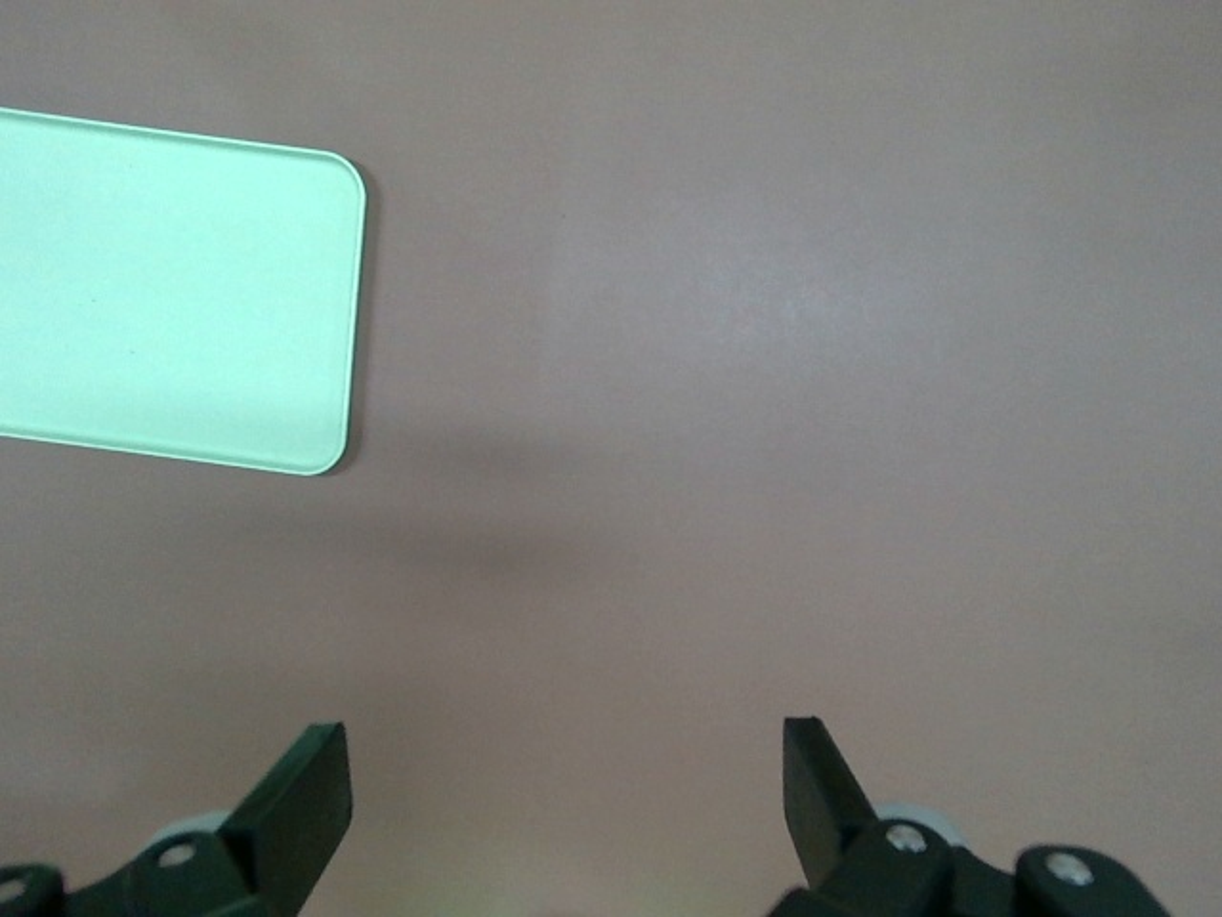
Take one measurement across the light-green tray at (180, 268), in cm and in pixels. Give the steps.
Actual size ≈ 26.8 cm
Edge pixels: (149, 454), (191, 136)
Size in the image = sqrt((191 - 149)^2 + (454 - 136)^2) = 321 px
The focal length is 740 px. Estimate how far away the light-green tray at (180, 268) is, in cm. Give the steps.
Depth = focal length * actual size / size in the image = 740 * 26.8 / 321 = 61.8 cm
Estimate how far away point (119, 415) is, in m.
0.631
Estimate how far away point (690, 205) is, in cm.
59.9
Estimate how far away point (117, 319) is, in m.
0.618
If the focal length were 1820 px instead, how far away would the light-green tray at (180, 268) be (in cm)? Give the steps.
Depth = focal length * actual size / size in the image = 1820 * 26.8 / 321 = 152.0 cm
